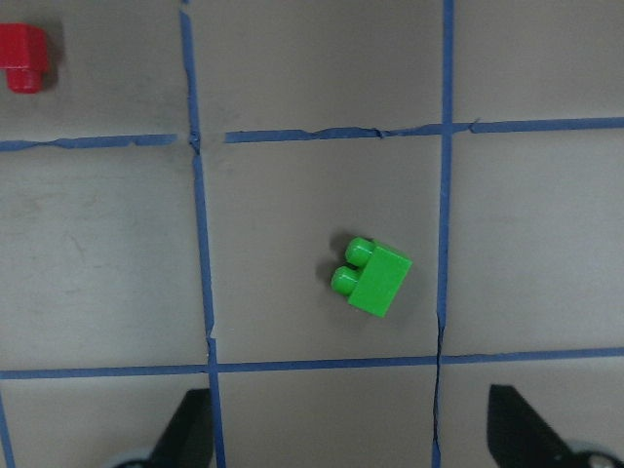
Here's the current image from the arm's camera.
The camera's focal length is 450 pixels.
How far from the green brick seen at column 371, row 282 is the red block seen at column 22, row 41? 0.372 meters
From this photo, how wide is the green brick? 0.055 meters
Depth reading at the green brick? 0.427 meters
What's the distance from my viewpoint to the red block? 0.382 meters
